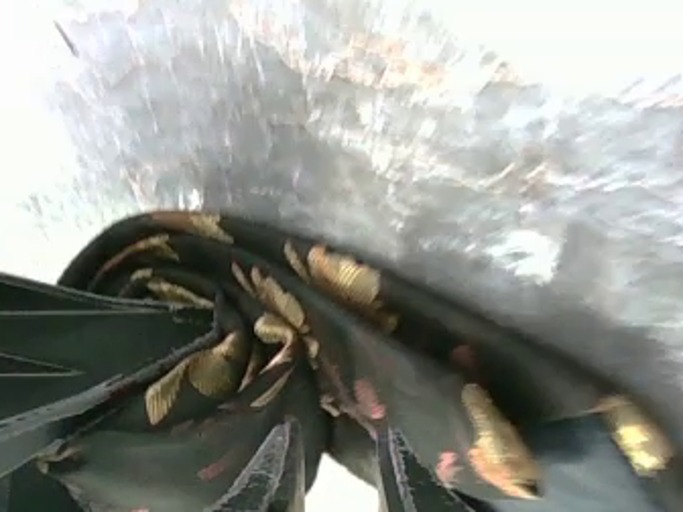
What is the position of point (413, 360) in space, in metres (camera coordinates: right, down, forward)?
(0.015, 0.022, 0.165)

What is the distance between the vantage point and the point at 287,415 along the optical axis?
187 mm

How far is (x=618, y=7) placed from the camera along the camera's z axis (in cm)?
11.3

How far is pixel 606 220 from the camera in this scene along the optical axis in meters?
0.13

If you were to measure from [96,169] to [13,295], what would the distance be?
58 mm

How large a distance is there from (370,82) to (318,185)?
3.2 centimetres

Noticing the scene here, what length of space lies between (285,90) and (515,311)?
0.07 meters

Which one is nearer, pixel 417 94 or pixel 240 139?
pixel 417 94

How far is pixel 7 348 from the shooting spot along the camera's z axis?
0.617 ft

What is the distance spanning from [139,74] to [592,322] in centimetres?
12.5

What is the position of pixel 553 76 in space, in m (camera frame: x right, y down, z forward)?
(0.033, -0.027, 0.125)

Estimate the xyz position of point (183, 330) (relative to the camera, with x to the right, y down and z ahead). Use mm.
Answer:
(-39, 19, 197)

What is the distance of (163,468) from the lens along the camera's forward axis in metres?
0.17

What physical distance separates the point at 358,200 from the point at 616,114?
6.2 centimetres

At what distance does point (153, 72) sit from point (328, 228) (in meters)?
0.06

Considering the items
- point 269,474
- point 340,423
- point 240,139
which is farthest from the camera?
point 340,423

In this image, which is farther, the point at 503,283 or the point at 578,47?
the point at 503,283

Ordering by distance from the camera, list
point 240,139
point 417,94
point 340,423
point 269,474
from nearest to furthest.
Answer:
point 269,474 → point 417,94 → point 240,139 → point 340,423

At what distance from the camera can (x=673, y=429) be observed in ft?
0.46

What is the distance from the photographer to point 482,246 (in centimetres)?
15.1

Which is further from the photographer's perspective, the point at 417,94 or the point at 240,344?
the point at 240,344

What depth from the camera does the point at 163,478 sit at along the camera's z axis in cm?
17.5

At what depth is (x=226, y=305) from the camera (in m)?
0.20
